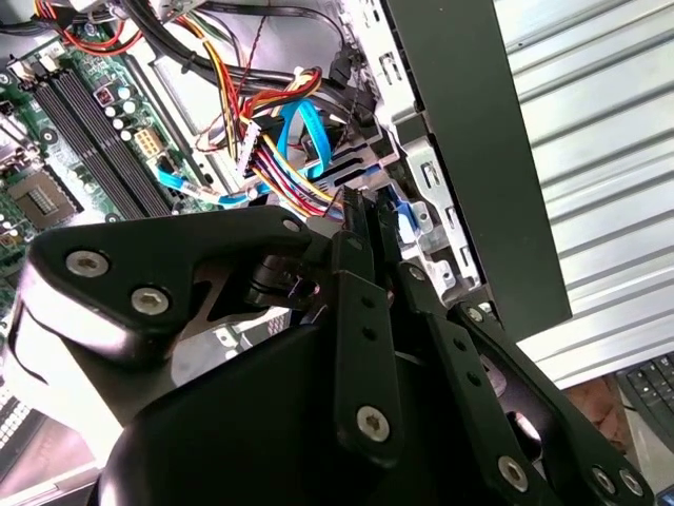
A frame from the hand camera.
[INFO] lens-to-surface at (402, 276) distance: 125 mm.
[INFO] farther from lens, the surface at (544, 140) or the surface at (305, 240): The surface at (544, 140).
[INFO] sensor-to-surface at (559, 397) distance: 98 mm.
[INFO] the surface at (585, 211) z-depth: 396 mm.
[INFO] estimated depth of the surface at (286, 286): 113 mm.
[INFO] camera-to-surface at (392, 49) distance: 163 mm.
